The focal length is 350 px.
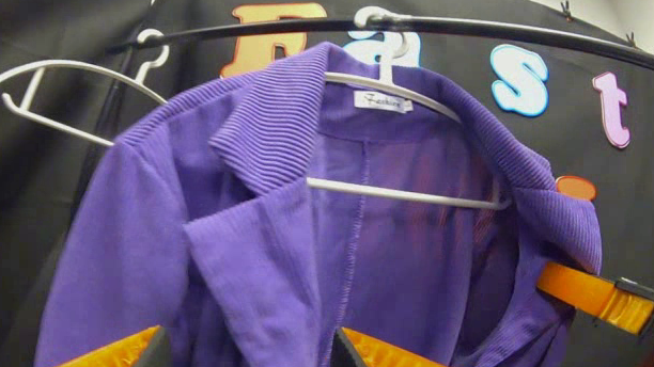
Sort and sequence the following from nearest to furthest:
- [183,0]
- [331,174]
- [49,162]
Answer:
[331,174] < [49,162] < [183,0]

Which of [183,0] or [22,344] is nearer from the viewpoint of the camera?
[22,344]

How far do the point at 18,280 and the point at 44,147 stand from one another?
14.50 inches

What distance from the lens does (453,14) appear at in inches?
33.83

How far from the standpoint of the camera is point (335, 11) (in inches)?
33.48

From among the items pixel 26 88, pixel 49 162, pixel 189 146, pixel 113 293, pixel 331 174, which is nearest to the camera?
pixel 113 293

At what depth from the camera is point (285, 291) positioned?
7.57 inches

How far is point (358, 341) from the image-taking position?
0.438 feet

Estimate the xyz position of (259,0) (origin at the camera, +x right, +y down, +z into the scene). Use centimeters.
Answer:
(-17.5, -61.3, 86.0)

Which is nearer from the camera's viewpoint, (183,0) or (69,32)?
(69,32)

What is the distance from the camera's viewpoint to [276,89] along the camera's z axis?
8.35 inches

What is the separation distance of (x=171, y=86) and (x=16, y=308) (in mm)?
792

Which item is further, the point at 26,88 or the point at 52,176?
the point at 52,176

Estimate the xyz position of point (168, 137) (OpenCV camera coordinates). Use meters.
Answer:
(-0.100, -0.034, 0.199)

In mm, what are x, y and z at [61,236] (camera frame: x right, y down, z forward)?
(-649, 162, 653)

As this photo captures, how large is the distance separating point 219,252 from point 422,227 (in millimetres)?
178

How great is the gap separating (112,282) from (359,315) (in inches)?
7.50

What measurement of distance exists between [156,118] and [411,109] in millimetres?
206

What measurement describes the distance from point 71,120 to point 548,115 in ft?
4.02

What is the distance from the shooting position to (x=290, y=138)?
205mm

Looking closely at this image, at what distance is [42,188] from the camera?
58.3 cm

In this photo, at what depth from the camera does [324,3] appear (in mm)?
856

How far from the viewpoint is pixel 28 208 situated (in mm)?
545
